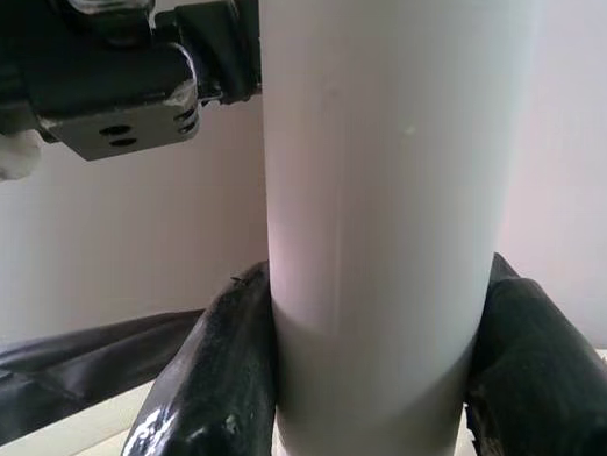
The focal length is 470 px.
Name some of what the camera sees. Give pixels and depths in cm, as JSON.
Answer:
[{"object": "white table leg", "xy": [381, 196], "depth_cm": 6.0}]

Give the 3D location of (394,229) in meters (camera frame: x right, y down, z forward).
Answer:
(0.012, 0.000, 0.061)

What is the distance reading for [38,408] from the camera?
46.8 cm

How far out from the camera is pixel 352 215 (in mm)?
62

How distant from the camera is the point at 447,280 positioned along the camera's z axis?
0.211 ft

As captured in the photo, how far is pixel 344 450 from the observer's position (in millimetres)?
74

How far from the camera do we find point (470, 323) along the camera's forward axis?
7.0 centimetres

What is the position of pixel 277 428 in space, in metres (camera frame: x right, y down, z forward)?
(-0.005, 0.038, 0.088)

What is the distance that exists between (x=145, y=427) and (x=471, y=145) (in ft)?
0.183

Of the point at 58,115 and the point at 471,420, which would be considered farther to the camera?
the point at 58,115

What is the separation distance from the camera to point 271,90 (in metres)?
0.068

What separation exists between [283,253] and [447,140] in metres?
0.029

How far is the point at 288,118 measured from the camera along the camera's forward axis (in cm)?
6.5

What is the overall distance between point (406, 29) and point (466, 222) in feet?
0.086

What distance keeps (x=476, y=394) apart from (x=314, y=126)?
45mm

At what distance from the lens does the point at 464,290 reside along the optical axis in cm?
6.6
